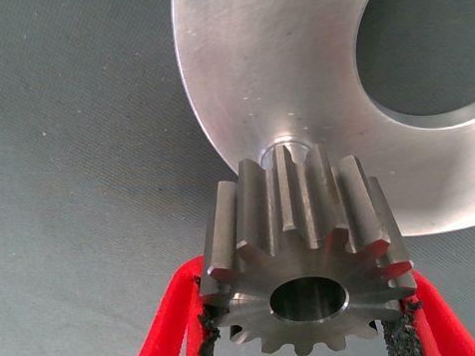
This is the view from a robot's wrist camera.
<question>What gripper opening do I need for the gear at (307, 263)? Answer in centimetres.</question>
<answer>4.0cm</answer>
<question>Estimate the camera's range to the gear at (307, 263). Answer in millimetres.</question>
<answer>70mm</answer>
